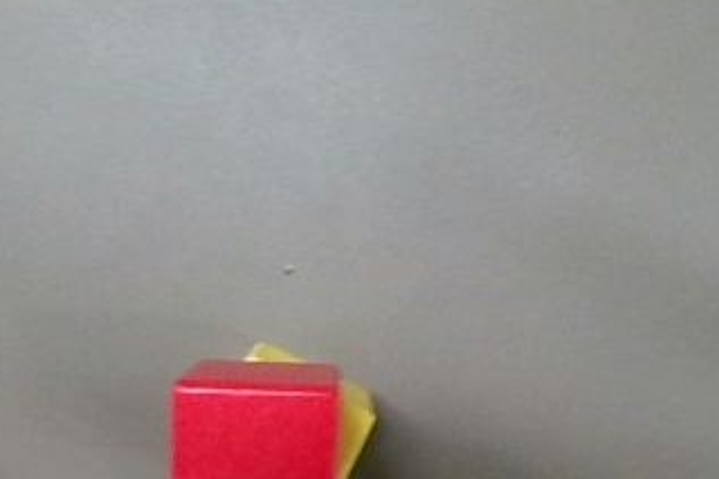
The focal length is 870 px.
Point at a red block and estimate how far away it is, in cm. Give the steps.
Location: (255, 453)
Opposite edges: (171, 454), (333, 454)
Apparent size = 333 - 171 = 162 px
Real size ~ 4.6 cm
Distance from the camera = focal length * real size / apparent size = 870 * 4.6 / 162 = 24.7 cm
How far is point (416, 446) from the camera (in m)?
0.35
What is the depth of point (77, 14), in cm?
34.0
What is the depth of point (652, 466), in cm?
34.6
